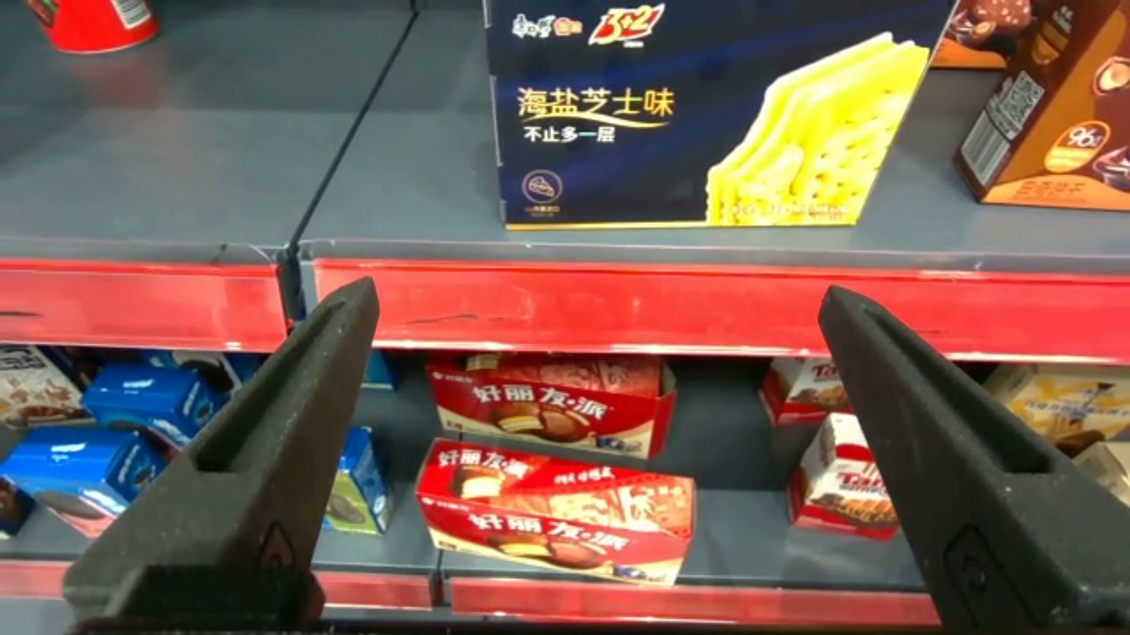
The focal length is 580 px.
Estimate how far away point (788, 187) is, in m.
0.250
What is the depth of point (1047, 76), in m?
0.240
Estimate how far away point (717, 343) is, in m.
0.270
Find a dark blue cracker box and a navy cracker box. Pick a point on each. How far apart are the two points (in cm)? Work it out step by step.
Dark blue cracker box: pixel (83, 468), depth ≈ 49.7 cm
Navy cracker box: pixel (703, 112), depth ≈ 22.5 cm
Gap in the image plane ≈ 51.6 cm
Depth gap = 49.7 - 22.5 = 27.2 cm
Total distance = √(gap in the image plane² + depth gap²) = √(51.6² + 27.2²) = 58.3 cm
